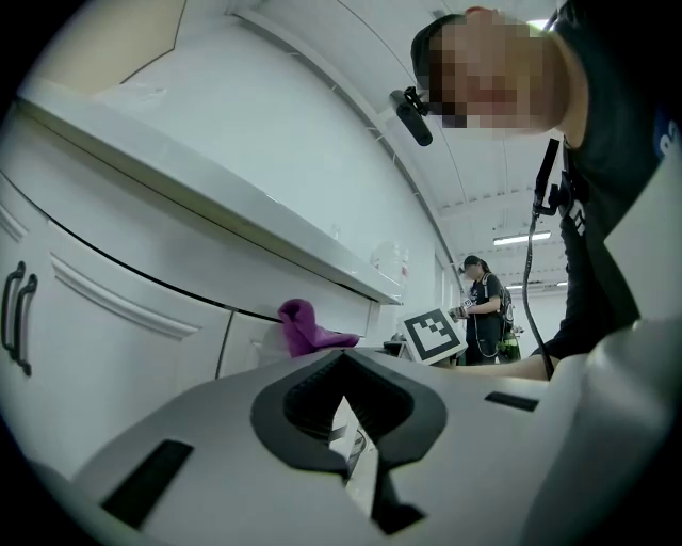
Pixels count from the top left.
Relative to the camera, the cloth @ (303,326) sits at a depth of 8 in.
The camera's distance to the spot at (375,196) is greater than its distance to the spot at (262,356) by 46 in.
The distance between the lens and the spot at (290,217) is 8 in.
